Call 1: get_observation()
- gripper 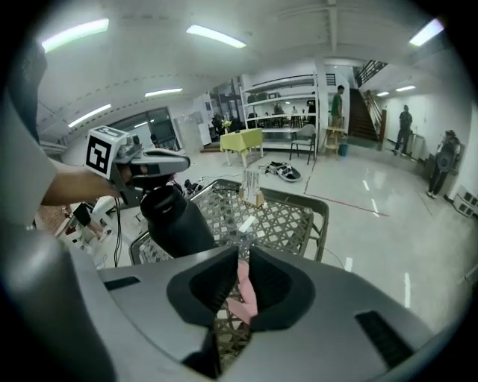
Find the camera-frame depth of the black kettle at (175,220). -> 20.5 centimetres
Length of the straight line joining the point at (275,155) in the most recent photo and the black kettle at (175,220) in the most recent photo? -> 296.8 centimetres
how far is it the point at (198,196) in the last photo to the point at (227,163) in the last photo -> 241.7 centimetres
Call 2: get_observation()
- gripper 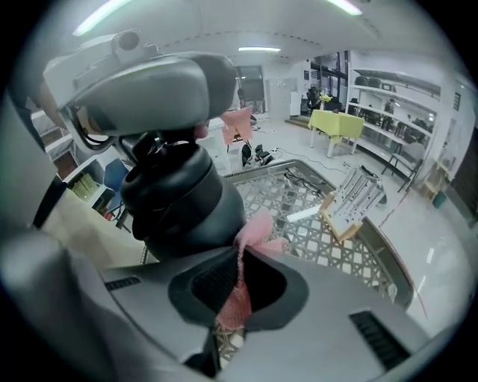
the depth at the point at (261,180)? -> 40.0 centimetres
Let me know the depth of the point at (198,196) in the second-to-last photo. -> 58.9 centimetres
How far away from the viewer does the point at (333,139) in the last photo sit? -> 141.3 centimetres
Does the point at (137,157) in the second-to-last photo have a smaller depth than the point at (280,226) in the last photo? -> Yes
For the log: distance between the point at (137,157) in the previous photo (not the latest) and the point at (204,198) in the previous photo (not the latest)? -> 41.7 centimetres
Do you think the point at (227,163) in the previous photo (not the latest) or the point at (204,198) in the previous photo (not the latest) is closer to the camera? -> The point at (204,198) in the previous photo (not the latest)
